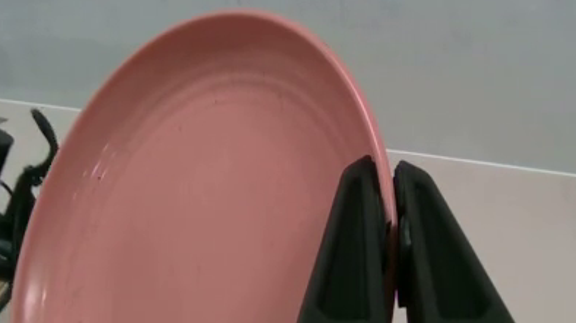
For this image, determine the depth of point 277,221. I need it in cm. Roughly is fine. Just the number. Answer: 15
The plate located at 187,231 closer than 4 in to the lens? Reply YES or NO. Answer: NO
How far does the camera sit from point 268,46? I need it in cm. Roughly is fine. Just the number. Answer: 15
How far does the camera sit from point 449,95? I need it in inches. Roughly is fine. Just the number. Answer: 28
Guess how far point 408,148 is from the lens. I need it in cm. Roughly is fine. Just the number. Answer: 79
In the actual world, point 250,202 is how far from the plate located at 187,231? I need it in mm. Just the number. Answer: 29
